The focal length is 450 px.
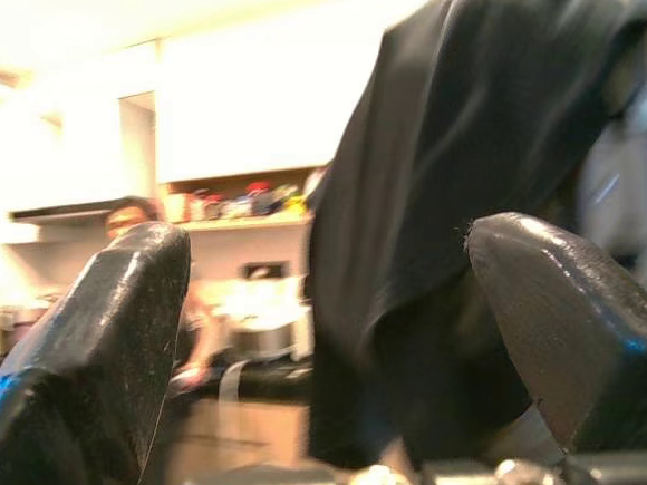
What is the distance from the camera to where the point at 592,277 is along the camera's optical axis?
0.221 feet

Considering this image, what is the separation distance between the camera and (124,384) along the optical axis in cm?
6.2

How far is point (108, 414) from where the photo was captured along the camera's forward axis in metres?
0.058

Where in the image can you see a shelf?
(239, 213)

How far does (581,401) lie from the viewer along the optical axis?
0.068m

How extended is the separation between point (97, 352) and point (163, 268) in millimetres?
24

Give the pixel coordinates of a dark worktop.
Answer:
[250, 381]

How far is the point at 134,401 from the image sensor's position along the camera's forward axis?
67mm

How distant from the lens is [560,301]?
0.234ft

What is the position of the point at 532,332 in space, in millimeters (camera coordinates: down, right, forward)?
(16, 37, 80)

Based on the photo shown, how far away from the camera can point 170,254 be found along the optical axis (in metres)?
0.084

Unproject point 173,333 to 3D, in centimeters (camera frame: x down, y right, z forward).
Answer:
(1.7, -2.8, 8.5)

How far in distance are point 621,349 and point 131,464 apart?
7.2 cm

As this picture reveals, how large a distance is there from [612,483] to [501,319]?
0.040m

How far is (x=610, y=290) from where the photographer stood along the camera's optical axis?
65mm

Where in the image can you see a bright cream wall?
(239, 98)

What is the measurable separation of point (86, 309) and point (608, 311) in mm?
72
